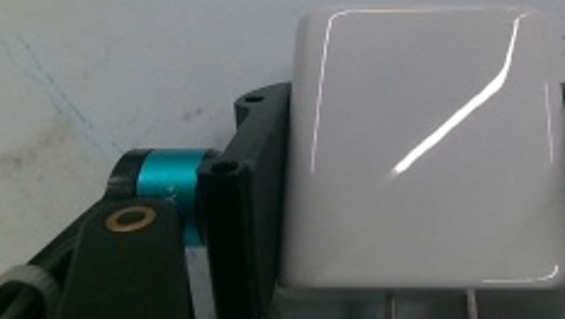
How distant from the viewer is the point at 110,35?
130 mm

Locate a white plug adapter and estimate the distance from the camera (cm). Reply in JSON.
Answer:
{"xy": [429, 147], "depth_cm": 7.5}

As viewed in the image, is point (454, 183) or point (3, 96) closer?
point (454, 183)

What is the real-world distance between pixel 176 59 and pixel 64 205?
0.125 feet

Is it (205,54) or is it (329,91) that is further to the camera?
(205,54)

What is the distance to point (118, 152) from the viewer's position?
11.9 cm

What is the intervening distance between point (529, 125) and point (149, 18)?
3.63 inches

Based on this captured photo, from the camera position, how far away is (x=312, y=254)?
0.245 feet

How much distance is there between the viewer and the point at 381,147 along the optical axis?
0.249ft

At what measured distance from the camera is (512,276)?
6.9 cm

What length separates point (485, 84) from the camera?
7.7 cm

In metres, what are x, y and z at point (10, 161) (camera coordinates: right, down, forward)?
(-0.056, 0.000, 0.122)

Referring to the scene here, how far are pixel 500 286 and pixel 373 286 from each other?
0.056ft

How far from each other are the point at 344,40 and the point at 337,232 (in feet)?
0.100

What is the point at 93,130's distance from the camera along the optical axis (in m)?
0.122

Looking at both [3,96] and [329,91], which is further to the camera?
[3,96]

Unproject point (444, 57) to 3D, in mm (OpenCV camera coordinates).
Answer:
(25, -16, 79)

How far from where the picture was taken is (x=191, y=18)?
128 millimetres
